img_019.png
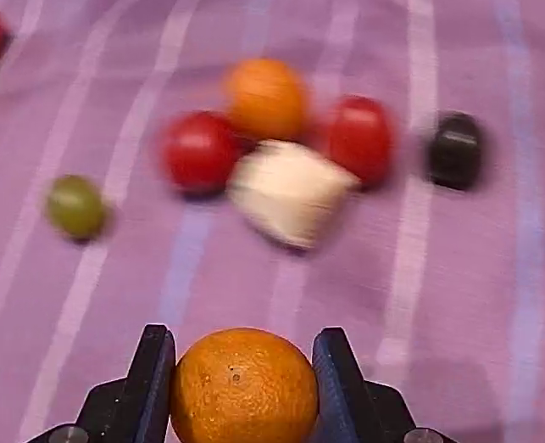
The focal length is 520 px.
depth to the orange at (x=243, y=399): 10.5 centimeters
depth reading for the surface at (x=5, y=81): 28.2 centimeters
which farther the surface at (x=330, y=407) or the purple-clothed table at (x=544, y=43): the purple-clothed table at (x=544, y=43)
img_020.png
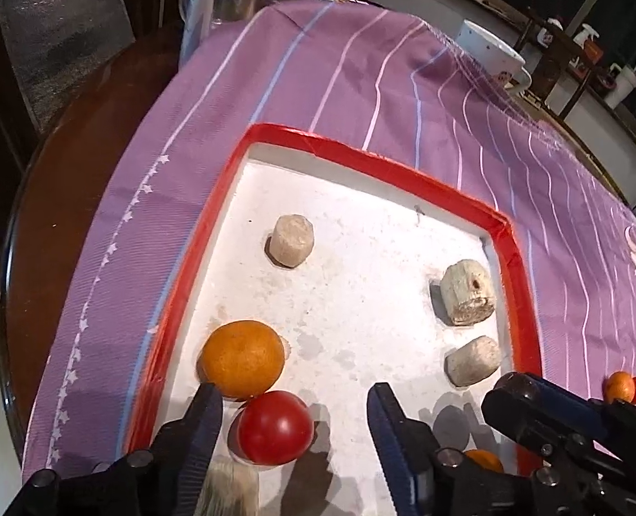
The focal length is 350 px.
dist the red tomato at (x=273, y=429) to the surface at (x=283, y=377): 3.9 centimeters
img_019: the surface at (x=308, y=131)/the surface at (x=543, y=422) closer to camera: the surface at (x=543, y=422)
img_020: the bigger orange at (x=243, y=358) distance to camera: 12.9 centimeters
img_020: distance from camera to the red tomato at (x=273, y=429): 11.8 centimeters
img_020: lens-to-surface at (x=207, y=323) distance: 15.9 centimeters
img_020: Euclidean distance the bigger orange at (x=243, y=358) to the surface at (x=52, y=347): 11.5 centimeters
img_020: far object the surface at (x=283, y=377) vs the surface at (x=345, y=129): the surface at (x=345, y=129)
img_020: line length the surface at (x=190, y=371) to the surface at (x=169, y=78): 31.3 centimeters
